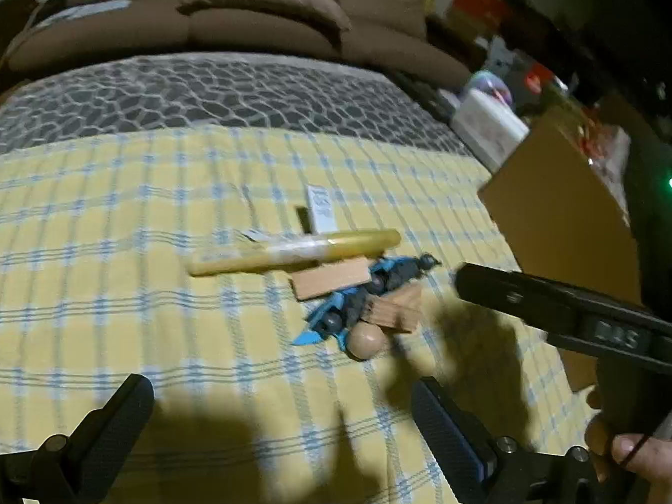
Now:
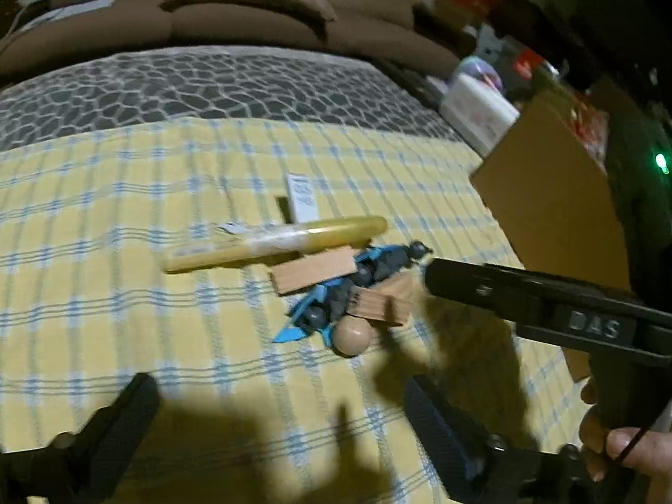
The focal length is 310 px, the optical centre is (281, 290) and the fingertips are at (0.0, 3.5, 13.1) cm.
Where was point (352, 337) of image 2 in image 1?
[365, 342]
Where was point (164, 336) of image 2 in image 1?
[189, 336]
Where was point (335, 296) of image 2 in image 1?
[351, 303]
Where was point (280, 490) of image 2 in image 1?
[292, 485]
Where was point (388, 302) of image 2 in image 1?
[398, 310]
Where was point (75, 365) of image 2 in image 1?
[100, 361]
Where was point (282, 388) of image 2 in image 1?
[300, 388]
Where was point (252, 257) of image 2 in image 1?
[274, 264]
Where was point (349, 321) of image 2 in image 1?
[362, 327]
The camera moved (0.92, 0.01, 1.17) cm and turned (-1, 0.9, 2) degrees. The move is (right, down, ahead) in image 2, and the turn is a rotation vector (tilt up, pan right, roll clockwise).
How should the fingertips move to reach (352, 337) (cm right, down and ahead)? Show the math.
Same point in image 1: (365, 342)
Lens distortion: small
Corrected for the turn = (365, 342) rotated by (1, -0.9, -2) degrees = (361, 333)
Disparity in x = 361 - 352 = 9 px, too small to triangulate
Depth ≈ 17.0 cm
Right of the camera ≈ 4.0 cm
Down from the camera ≈ 2.7 cm
From the fingertips = (right, down, depth) - fingertips = (4.0, 2.7, 17.0) - (0.0, 3.5, 13.1) = (4.0, -0.8, 3.9) cm
Between the fingers? no
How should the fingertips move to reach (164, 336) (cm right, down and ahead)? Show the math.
Same point in image 1: (189, 336)
Lens distortion: too large to triangulate
Depth ≈ 16.0 cm
Right of the camera ≈ -6.4 cm
Down from the camera ≈ 2.6 cm
From the fingertips = (right, down, depth) - fingertips = (-6.4, 2.6, 16.0) - (0.0, 3.5, 13.1) = (-6.4, -0.9, 2.9) cm
Between the fingers? no
